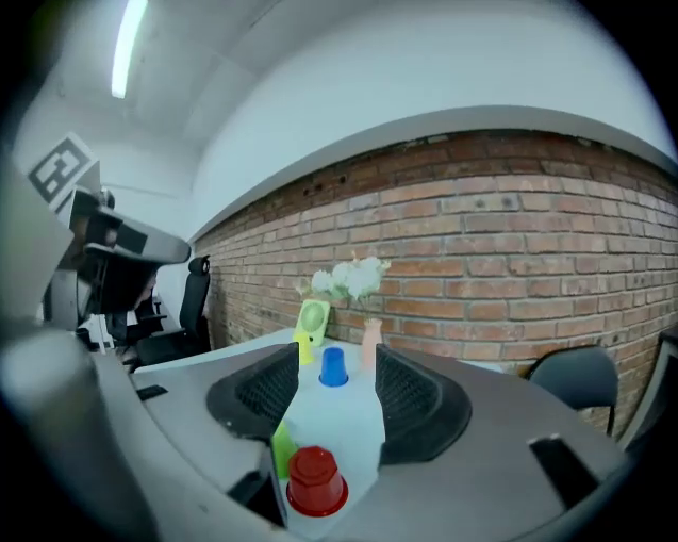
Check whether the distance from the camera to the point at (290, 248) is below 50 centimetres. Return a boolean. False
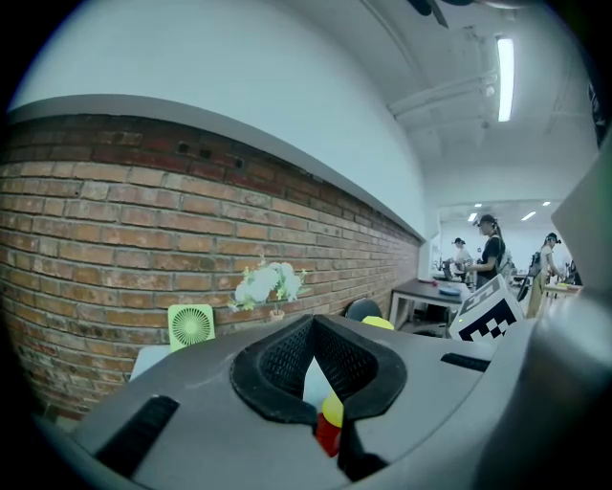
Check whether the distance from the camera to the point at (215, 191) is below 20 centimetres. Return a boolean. False
